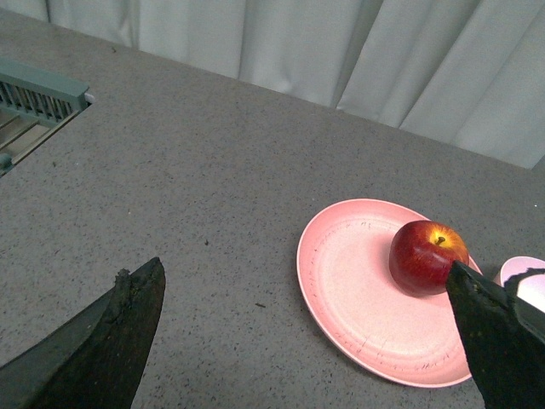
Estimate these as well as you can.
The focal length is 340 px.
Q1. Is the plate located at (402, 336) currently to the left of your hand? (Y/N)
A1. N

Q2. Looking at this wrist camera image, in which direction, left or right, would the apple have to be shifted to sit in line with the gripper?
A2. left

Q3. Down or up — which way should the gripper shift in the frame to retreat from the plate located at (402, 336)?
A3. up

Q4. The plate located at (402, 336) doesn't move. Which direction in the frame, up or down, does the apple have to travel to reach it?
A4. down

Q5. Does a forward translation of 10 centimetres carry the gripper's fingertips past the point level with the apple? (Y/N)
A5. N

